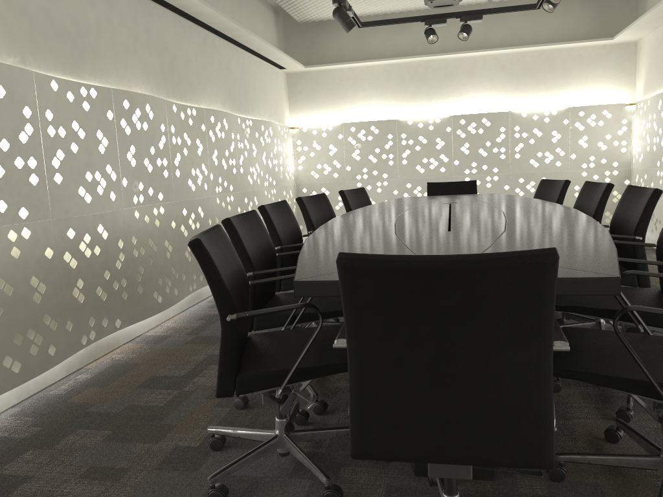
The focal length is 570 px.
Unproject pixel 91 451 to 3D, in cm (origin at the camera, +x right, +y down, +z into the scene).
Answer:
(-82, 70, 197)

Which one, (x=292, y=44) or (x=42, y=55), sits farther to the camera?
(x=292, y=44)

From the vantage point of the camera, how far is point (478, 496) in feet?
5.21

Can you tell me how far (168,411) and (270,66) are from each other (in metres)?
4.55

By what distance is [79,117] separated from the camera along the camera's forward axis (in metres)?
2.82

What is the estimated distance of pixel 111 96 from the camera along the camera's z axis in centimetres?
308

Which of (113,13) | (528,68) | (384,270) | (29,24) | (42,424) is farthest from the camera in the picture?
(528,68)

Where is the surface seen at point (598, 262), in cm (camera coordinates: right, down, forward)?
(66, 3, 141)

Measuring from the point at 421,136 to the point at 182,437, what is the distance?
4879 mm

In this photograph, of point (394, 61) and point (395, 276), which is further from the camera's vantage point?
point (394, 61)

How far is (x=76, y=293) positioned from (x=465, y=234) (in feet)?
6.33

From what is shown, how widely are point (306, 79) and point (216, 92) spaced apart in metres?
2.16

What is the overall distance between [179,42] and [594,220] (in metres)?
3.01

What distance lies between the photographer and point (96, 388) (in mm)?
2569

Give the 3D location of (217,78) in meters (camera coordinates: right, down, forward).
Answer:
(-0.92, -1.37, 4.64)

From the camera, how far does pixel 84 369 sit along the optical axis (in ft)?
9.33

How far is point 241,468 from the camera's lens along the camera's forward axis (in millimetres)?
1804

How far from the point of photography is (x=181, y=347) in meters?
3.11

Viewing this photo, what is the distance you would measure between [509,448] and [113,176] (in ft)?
8.83

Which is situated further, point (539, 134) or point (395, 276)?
point (539, 134)

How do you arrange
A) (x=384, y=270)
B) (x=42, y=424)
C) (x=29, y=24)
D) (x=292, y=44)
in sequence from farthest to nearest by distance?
(x=292, y=44), (x=29, y=24), (x=42, y=424), (x=384, y=270)

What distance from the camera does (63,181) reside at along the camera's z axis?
8.76 feet

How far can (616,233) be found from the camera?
288cm
